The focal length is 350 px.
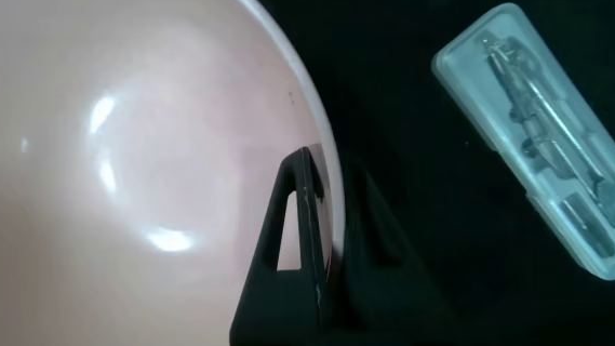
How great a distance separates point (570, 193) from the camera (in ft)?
0.489

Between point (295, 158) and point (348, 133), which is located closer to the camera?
point (295, 158)

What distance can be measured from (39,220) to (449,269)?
19.4 centimetres

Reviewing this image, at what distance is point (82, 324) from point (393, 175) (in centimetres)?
15.9

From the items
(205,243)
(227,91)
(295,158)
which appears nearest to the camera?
(295,158)

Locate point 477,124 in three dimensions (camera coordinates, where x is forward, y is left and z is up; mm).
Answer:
(149, -71, 20)

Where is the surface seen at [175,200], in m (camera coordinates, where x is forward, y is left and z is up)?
(0.166, 0.064, -0.013)

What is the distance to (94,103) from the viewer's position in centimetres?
15.3

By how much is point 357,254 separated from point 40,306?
0.153 meters

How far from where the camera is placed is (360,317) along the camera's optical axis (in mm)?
74

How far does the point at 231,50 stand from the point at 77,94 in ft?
0.250

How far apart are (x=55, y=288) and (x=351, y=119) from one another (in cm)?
15.7

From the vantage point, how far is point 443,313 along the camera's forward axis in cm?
7.3

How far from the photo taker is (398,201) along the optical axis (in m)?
0.160

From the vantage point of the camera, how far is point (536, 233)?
163 millimetres

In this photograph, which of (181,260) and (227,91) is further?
(181,260)

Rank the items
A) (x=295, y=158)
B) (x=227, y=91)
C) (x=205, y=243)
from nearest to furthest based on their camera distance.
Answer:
(x=295, y=158) → (x=227, y=91) → (x=205, y=243)

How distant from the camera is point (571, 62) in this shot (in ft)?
0.491

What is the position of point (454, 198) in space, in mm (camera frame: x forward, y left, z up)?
(160, -66, -11)

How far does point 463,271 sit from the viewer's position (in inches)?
6.54

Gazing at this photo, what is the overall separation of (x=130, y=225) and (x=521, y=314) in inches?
7.64

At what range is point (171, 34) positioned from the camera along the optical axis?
13.7 cm
